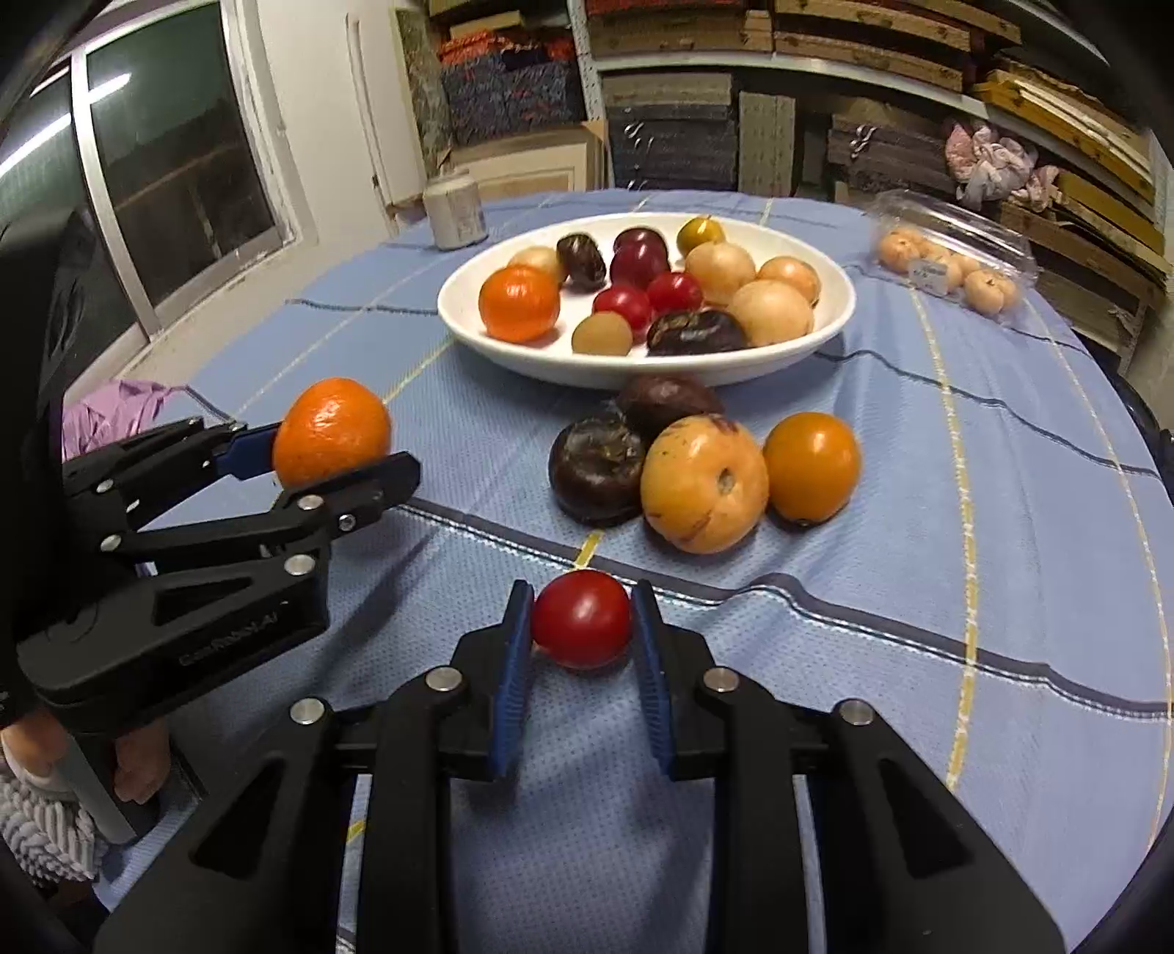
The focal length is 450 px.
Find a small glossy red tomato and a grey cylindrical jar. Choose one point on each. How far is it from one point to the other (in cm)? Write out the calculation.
Small glossy red tomato: pixel (581, 619), depth ≈ 10.9 cm
Grey cylindrical jar: pixel (455, 213), depth ≈ 42.4 cm
Offset in the image plane ≈ 36.2 cm
Depth offset = 42.4 - 10.9 = 31.5 cm
Total distance = sqrt(offset in the image plane^2 + depth offset^2) = sqrt(36.2^2 + 31.5^2) = 48.0 cm
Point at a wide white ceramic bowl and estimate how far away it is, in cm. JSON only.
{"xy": [528, 359], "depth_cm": 18.3}
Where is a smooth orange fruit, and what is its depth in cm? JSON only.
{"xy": [811, 456], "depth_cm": 13.4}
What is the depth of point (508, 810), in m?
0.10
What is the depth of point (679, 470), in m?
0.13
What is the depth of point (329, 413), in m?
0.13
